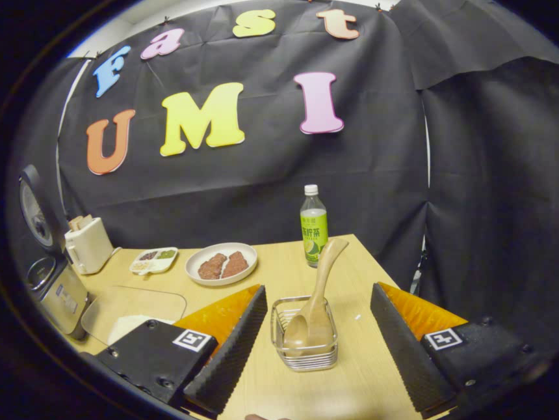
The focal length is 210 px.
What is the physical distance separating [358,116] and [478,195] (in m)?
0.563

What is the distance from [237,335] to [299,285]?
356mm

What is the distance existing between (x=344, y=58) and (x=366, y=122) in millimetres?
340

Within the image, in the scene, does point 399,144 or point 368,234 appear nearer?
point 399,144

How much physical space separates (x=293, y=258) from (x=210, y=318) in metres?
0.457

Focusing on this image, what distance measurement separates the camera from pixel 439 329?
0.203ft

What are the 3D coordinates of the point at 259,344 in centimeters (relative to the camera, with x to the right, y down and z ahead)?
(-4.4, 24.0, 26.6)

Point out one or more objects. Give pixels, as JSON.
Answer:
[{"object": "wire chopstick holder", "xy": [303, 352]}]

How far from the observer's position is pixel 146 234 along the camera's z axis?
76.0 cm

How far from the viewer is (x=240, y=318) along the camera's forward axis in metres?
0.103

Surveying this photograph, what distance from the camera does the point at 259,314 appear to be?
0.407 feet

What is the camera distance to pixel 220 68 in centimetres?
63.4

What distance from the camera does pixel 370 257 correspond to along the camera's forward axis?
47.7 centimetres

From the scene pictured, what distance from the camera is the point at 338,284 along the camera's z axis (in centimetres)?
39.6

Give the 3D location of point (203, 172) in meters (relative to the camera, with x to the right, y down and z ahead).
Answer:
(-0.289, -0.154, 0.741)

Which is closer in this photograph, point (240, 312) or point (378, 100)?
point (240, 312)

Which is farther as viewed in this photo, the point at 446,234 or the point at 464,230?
the point at 446,234

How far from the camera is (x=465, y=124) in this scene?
44.0 centimetres
